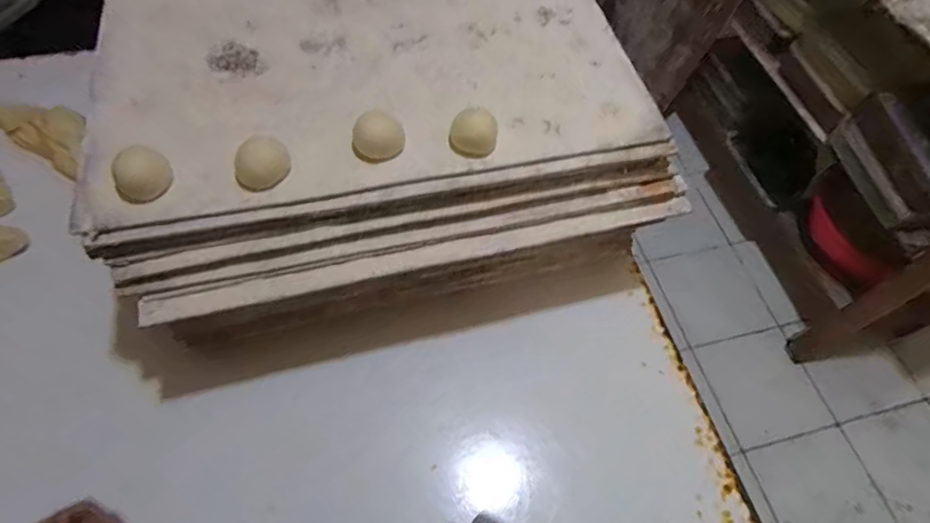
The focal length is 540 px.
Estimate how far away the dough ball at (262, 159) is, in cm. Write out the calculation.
Opposite edges: (233, 163), (291, 163)
Real size ≈ 5.4 cm
Size in pixels = 291 − 233 = 58 px
Depth = focal length × real size ÷ size in pixels = 540 × 5.4 ÷ 58 = 50.3 cm
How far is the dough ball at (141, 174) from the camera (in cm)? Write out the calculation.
Opposite edges: (111, 173), (173, 173)
Real size ≈ 5.6 cm
Size in pixels = 173 − 111 = 62 px
Depth = focal length × real size ÷ size in pixels = 540 × 5.6 ÷ 62 = 48.8 cm
